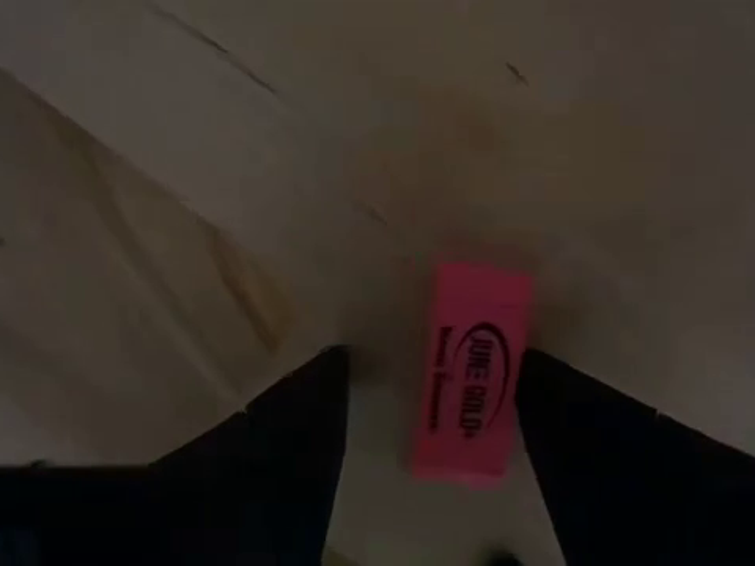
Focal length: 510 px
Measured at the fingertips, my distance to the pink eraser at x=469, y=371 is 0.006 m.
